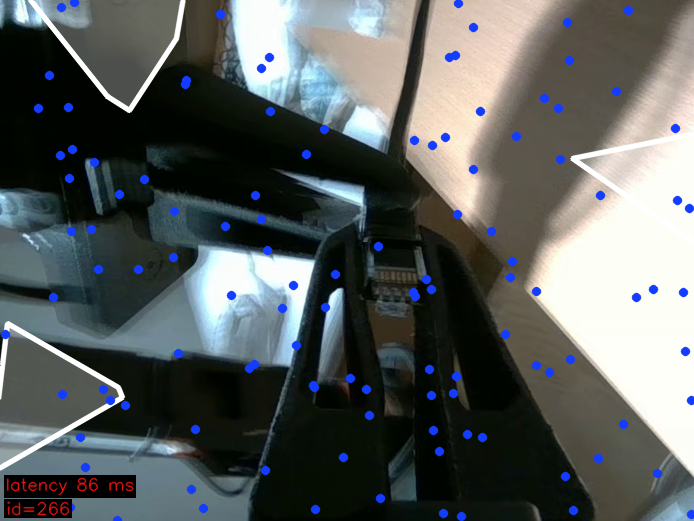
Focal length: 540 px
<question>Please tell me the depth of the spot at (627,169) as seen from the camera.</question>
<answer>The estimated depth of the spot at (627,169) from the camera is 36.5 cm.</answer>
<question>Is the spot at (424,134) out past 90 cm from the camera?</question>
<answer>No.</answer>
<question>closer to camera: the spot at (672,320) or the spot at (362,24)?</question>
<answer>Of the spot at (672,320) and the spot at (362,24), the camera is closer to the spot at (672,320).</answer>
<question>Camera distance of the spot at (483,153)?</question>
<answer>Seen from the camera, the spot at (483,153) lies at a depth of 49.8 cm.</answer>
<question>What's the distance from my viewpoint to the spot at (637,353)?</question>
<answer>Along the camera's viewing axis, the spot at (637,353) is 36.5 cm out.</answer>
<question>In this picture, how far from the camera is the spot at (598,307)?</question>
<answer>The distance between the lens and the spot at (598,307) is 39.3 cm.</answer>
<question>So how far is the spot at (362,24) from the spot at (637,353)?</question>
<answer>As the crow flies, the spot at (362,24) to the spot at (637,353) is 42.9 cm.</answer>
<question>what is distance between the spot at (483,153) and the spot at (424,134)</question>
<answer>The direct distance between the spot at (483,153) and the spot at (424,134) works out to 10.0 cm.</answer>
